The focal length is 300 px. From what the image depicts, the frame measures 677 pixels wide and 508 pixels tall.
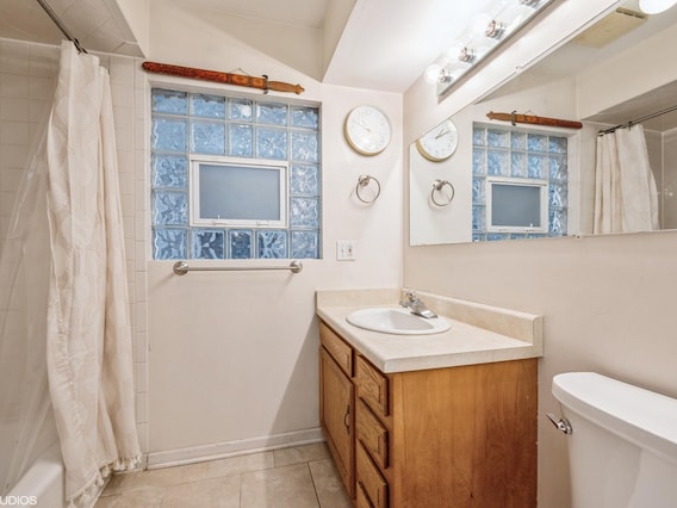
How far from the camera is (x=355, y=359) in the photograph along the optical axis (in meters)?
1.19

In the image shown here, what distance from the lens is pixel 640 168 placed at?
80 cm

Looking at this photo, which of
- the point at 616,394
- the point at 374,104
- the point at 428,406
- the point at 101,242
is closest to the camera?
the point at 616,394

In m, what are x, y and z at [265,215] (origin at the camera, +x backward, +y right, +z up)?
(-1.76, -0.44, 0.23)

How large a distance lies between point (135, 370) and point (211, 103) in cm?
150

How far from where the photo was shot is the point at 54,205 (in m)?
1.10

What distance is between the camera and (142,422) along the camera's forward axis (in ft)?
4.96

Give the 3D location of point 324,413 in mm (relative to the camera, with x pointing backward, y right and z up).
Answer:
(-1688, -82, -887)

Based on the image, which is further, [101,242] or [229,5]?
[229,5]

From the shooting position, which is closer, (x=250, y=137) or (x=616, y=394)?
(x=616, y=394)

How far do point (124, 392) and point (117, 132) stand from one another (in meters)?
1.25

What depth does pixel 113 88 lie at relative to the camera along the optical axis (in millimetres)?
1446

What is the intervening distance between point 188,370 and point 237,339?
0.96ft

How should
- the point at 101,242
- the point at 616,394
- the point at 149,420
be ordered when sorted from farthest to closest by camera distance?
the point at 149,420, the point at 101,242, the point at 616,394

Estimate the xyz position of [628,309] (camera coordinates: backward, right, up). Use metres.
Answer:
(-0.84, 0.76, -0.15)

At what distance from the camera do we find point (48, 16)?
116 centimetres

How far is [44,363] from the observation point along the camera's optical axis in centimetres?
107

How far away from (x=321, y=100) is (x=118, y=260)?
1375mm

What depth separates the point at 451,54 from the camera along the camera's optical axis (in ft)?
4.57

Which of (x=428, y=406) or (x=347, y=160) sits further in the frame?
(x=347, y=160)

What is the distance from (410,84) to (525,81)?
2.77ft

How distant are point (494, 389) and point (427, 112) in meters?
1.37

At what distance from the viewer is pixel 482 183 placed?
132 cm
